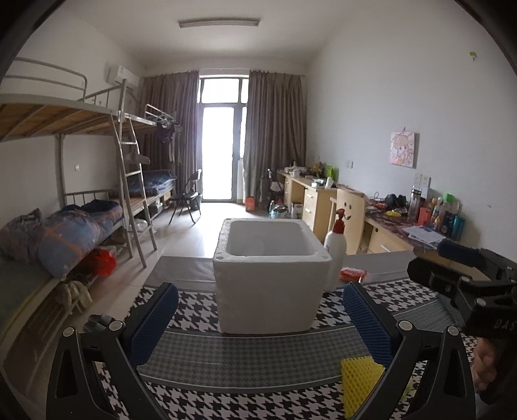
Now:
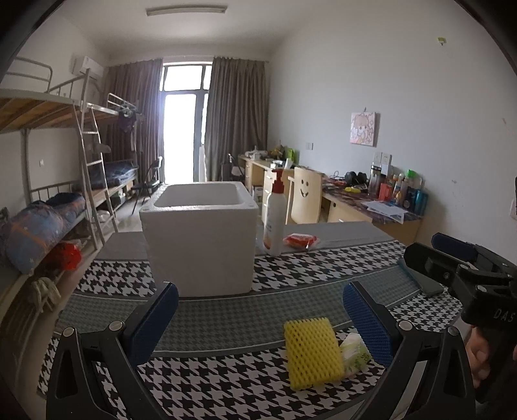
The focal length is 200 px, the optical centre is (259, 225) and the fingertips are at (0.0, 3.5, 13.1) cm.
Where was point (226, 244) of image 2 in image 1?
[297, 292]
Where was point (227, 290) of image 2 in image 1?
[289, 328]
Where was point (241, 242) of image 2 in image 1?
[312, 290]
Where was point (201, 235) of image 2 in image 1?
[275, 284]
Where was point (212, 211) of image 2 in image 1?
[289, 264]
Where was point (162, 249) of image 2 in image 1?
[233, 294]
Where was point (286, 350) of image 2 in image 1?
[342, 385]
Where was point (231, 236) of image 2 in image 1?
[304, 285]
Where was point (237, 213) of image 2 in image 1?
[312, 265]
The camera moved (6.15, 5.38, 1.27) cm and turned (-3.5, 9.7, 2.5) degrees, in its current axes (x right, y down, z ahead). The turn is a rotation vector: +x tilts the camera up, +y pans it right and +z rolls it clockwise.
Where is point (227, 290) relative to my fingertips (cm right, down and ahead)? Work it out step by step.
In image 1: (289, 328)
Lens distortion: too large to triangulate
Estimated depth ≈ 32.7 cm
Right of the camera ≈ -5.5 cm
Down from the camera ≈ 11.2 cm
Offset = (right, down, depth) - fingertips = (-5.5, 11.2, 32.7) - (0.0, 3.5, 13.1) = (-5.5, 7.7, 19.6) cm
Between the fingers? no
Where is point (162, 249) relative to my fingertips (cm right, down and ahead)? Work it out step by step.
In image 1: (233, 294)
Lens distortion: too large to triangulate
Estimated depth ≈ 26.6 cm
Right of the camera ≈ -14.3 cm
Down from the camera ≈ 3.6 cm
Offset = (right, down, depth) - fingertips = (-14.3, 3.6, 26.6) - (0.0, 3.5, 13.1) = (-14.3, 0.1, 13.5) cm
Between the fingers? no
